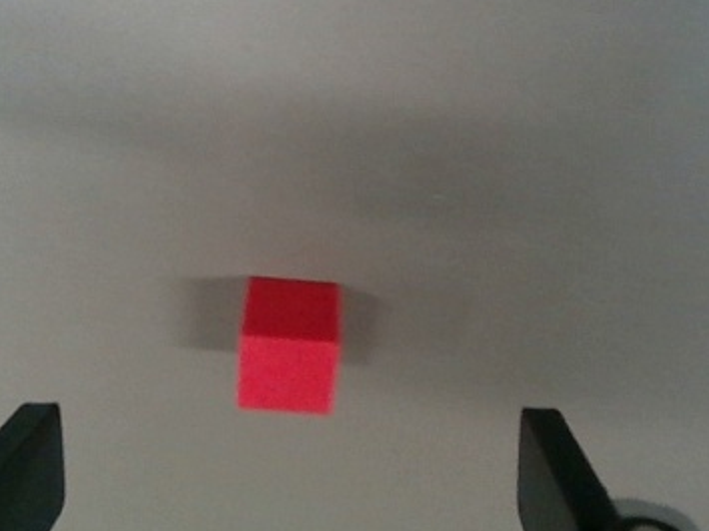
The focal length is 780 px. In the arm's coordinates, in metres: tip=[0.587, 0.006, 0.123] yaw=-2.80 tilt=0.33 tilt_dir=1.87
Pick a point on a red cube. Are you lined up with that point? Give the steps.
Red cube: at (291, 315)
Spot straight below the gripper: (314, 204)
Offset right in the image ≈ -0.009 m
Offset up in the image ≈ -0.034 m
Image right, in the arm's axes = (cos(yaw), sin(yaw)) = (cos(-2.80), sin(-2.80)) = (-0.942, -0.335)
Image up, in the arm's axes = (-sin(yaw), cos(yaw)) = (0.335, -0.942)
Move = offset right × image right + offset up × image up = -0.009 × (-0.942, -0.335) + (-0.034) × (0.335, -0.942) = (-0.003, 0.035) m
Goal = tip + move = (0.587, 0.006) + (-0.003, 0.035) = (0.584, 0.041) m
Distance to move = √((-0.003)² + 0.035²) = 0.035 m
Lined up (within 0.02 m)? 0.035 ≥ 0.02, so no
